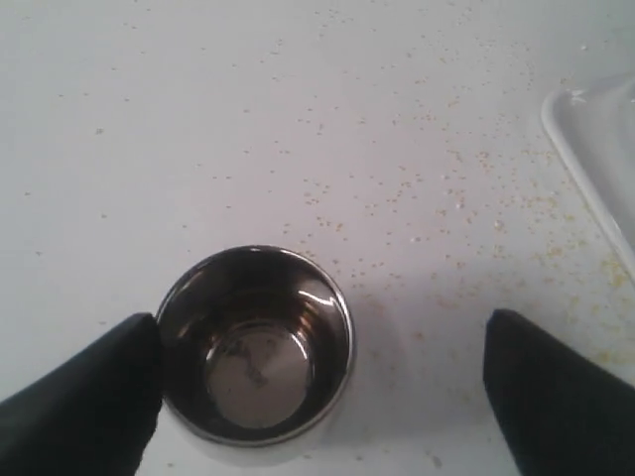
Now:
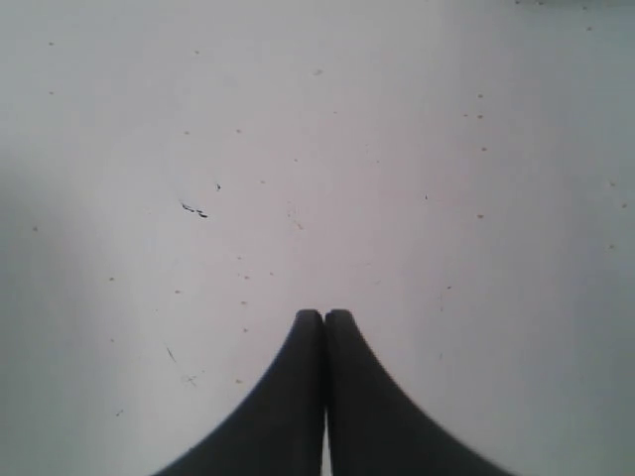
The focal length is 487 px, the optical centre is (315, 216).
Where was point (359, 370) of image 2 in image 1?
on the gripper
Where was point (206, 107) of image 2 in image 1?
out of view
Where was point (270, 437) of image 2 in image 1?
on the gripper
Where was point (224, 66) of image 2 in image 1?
out of view
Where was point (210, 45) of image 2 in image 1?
out of view
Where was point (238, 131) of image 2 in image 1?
out of view
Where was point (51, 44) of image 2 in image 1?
out of view
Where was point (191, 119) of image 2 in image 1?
out of view
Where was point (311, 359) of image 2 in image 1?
on the gripper
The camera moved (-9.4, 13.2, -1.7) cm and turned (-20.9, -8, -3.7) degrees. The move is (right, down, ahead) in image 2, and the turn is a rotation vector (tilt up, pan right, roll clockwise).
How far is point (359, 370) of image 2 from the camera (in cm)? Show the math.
In image 1: it moves with the camera, so can't triangulate
Estimated depth: about 8.7 cm
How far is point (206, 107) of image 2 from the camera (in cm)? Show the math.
In image 1: out of view, so can't triangulate
Estimated depth: about 25.2 cm
